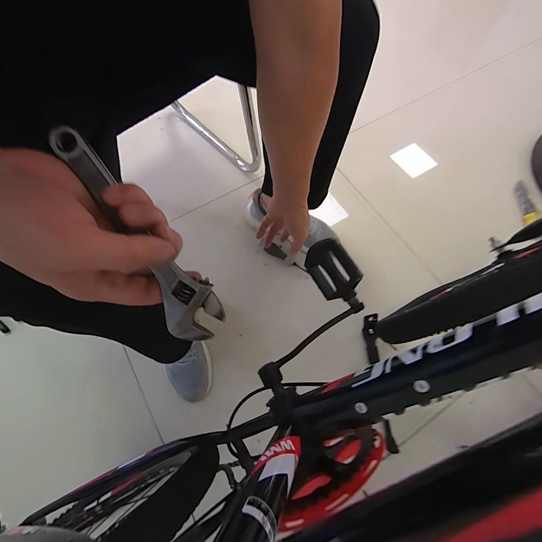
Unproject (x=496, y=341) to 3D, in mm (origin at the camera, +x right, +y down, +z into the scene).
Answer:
(210, 66, 249)

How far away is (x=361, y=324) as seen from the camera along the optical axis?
0.676 meters

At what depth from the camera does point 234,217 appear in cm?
95.9

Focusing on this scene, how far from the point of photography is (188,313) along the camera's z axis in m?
0.227

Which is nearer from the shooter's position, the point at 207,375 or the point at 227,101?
the point at 207,375

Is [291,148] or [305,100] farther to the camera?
[291,148]

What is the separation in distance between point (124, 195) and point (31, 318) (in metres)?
0.175

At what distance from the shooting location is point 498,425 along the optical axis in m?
0.594

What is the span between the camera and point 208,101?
0.978 meters

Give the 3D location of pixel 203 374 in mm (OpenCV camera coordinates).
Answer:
(-153, 236, 609)

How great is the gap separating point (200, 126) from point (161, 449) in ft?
3.015

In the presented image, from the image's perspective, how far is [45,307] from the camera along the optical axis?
277mm

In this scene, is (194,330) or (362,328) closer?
(194,330)

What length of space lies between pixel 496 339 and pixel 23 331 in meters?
1.126

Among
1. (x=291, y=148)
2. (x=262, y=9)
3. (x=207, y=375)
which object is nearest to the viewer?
(x=262, y=9)

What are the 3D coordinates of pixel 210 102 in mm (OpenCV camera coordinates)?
(-223, -618, 980)

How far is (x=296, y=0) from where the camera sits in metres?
0.237

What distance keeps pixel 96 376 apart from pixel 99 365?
39 mm

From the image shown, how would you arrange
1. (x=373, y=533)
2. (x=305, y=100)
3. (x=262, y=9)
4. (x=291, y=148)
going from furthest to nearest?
(x=291, y=148), (x=305, y=100), (x=262, y=9), (x=373, y=533)

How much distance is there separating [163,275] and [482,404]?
772 millimetres

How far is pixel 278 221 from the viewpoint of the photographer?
1.865ft

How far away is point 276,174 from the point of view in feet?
1.470

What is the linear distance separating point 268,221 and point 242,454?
42.1 cm
